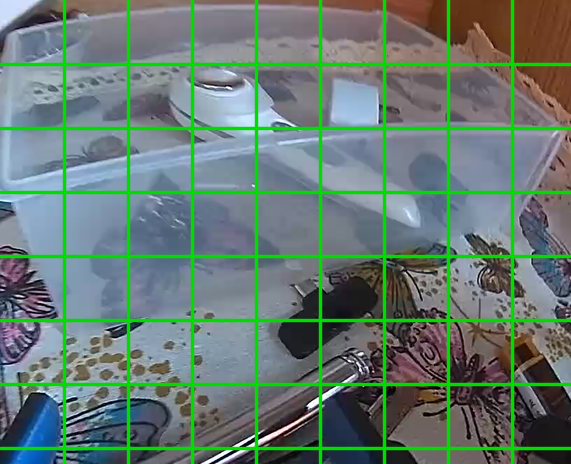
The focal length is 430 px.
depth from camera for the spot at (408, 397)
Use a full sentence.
The spot at (408, 397) is at a depth of 15.0 cm.
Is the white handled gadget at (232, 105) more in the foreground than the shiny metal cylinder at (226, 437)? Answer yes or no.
No
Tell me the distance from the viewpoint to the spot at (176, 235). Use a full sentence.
The camera's distance to the spot at (176, 235) comes out to 12.9 cm.
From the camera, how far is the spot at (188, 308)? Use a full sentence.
The depth at the spot at (188, 308) is 15.8 cm.
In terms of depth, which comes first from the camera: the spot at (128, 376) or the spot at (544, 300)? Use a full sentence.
In the comparison between the spot at (128, 376) and the spot at (544, 300), the closer to the camera is the spot at (128, 376).
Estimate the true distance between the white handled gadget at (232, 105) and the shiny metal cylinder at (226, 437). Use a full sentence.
Measured in 3D, the distance from the white handled gadget at (232, 105) to the shiny metal cylinder at (226, 437) is 16.4 cm.
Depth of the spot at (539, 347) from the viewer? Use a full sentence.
The spot at (539, 347) appears at a camera distance of 18.0 cm.
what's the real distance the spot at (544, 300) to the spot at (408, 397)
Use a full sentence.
Going straight from the spot at (544, 300) to the spot at (408, 397) covers 11.6 cm.
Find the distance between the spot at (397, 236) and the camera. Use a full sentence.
The spot at (397, 236) has a depth from the camera of 19.3 cm.
